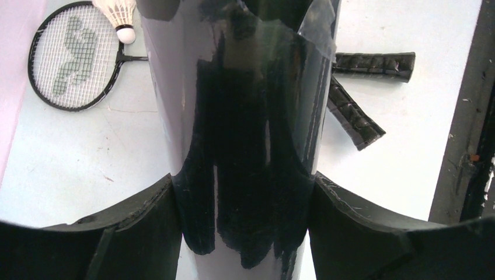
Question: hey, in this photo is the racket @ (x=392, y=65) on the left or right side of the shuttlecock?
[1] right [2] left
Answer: 1

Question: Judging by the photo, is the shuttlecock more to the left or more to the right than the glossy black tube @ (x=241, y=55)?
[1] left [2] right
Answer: 1

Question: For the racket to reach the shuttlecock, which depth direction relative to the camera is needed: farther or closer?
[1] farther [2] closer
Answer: 1

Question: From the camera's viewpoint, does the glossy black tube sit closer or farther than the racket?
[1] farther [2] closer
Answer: 2

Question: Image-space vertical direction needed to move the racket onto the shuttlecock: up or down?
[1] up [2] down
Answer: 1

